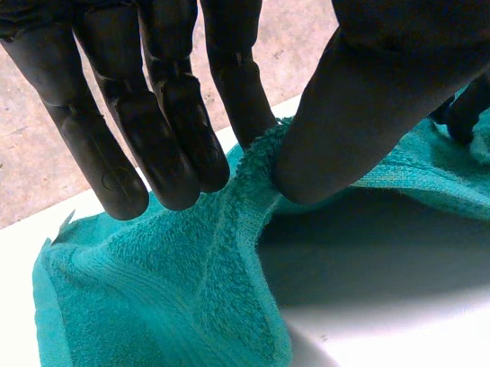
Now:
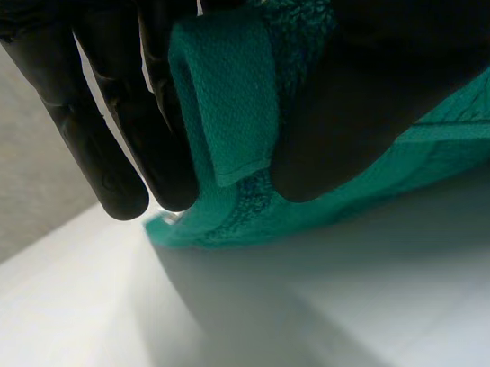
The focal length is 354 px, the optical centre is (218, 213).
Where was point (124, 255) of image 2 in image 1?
[19, 271]
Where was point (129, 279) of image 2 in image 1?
[14, 291]
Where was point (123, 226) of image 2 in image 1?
[29, 245]
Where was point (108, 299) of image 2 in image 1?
out of view
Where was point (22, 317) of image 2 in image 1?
out of view
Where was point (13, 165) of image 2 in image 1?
out of view
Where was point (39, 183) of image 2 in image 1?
out of view
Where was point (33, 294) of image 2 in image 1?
out of view
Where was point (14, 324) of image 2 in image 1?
out of view
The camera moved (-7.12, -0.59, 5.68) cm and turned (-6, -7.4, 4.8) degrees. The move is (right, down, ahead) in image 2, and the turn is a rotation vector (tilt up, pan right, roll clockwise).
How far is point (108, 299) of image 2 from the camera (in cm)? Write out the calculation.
Same point in image 1: out of view, so can't triangulate
Estimated depth ≈ 31.9 cm
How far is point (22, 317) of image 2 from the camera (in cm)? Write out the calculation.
Same point in image 1: out of view, so can't triangulate
Estimated depth ≈ 37.2 cm
